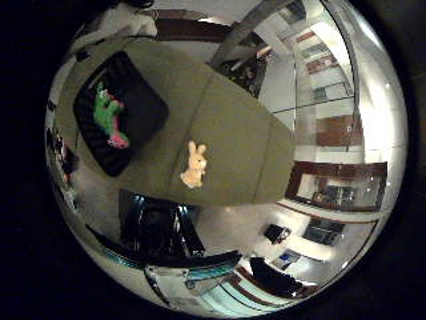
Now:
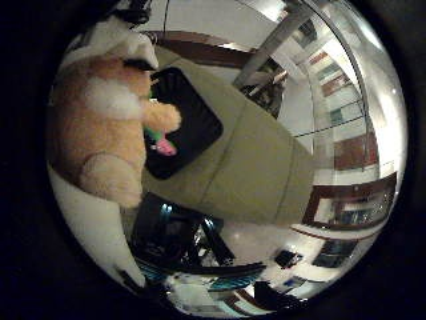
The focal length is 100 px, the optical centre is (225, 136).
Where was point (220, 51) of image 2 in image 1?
[199, 26]
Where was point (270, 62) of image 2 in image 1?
[253, 36]
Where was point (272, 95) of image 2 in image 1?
[255, 70]
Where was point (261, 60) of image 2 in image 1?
[243, 34]
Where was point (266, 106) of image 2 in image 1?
[248, 81]
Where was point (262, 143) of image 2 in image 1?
[232, 121]
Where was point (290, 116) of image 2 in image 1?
[271, 92]
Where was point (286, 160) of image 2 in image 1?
[262, 138]
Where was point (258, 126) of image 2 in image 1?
[227, 101]
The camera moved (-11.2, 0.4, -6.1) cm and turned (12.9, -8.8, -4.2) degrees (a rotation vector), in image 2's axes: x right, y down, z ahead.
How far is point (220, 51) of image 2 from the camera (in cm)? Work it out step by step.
Same point in image 1: (199, 26)
Lens distortion: too large to triangulate
Estimated depth ≈ 412.5 cm
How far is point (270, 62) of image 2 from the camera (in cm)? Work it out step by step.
Same point in image 1: (253, 36)
Lens distortion: too large to triangulate
Estimated depth ≈ 469.7 cm
